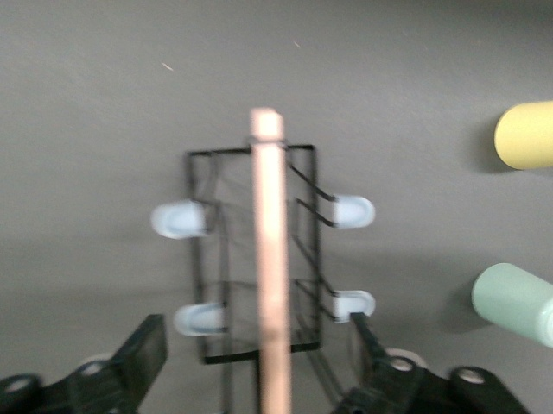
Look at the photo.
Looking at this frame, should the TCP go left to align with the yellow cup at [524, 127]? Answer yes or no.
no
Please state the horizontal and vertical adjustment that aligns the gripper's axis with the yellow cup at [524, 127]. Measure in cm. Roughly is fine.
right: 27 cm, up: 13 cm
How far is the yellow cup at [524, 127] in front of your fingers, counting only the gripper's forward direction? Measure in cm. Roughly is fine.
~20 cm
